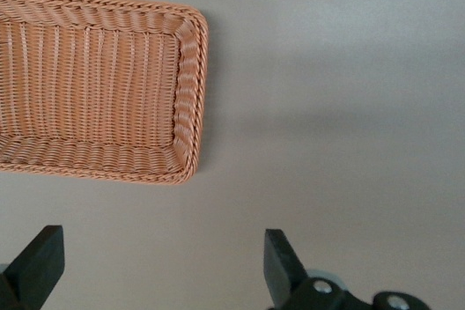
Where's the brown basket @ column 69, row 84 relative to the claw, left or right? left
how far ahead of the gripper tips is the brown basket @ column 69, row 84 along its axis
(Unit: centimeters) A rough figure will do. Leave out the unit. 36
